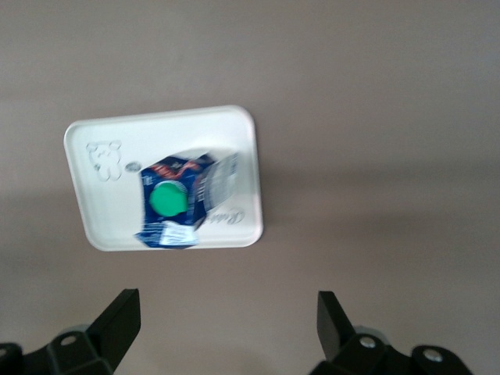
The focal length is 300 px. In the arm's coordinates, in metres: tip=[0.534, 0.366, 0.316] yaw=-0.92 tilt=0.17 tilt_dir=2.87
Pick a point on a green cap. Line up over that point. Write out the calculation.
Green cap: pixel (169, 197)
Where the gripper would land: (270, 183)
Error right in the image ≈ -0.097 m
Error up in the image ≈ 0.016 m (measured parallel to the ground, though from here the point appears below the landing spot)
Image right, in the arm's axes = (cos(yaw), sin(yaw)) = (cos(-0.92), sin(-0.92)) = (0.606, -0.796)
Image up, in the arm's axes = (-sin(yaw), cos(yaw)) = (0.796, 0.606)
Move = error right * image right + error up * image up = -0.097 * (0.606, -0.796) + 0.016 * (0.796, 0.606) = (-0.046, 0.087) m
New position = tip + move = (0.534, 0.366) + (-0.046, 0.087) = (0.488, 0.453) m
Distance to move = sqrt((-0.046)^2 + 0.087^2) = 0.098 m
Already lined up (within 0.02 m)? 0.098 >= 0.02, so no
